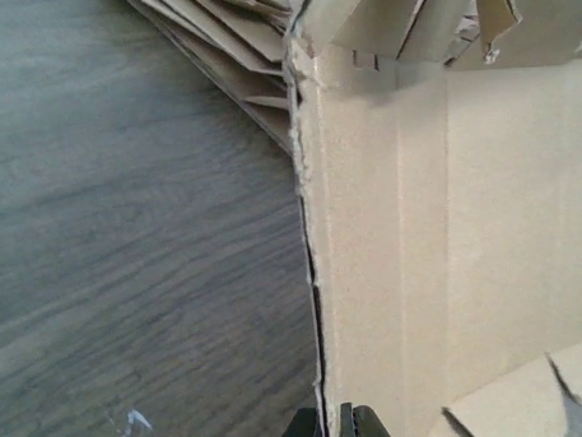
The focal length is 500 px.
Input: I'd like the distance from the camera to pixel (21, 193).
Output: 30.0cm
Input: What distance is pixel (524, 413) from the camera at?
Output: 25.3cm
Input: Tell me: pixel (261, 47) or pixel (187, 380), which is nearer the camera?
Output: pixel (187, 380)
Input: What's the depth to pixel (222, 51)?
Output: 39.8cm
Input: Depth to pixel (303, 330), please.
Output: 27.9cm
Input: Estimate the camera's range to pixel (269, 107).
Output: 38.5cm
Input: Between pixel (222, 51) and pixel (21, 193), how far is it?
Output: 18.2cm
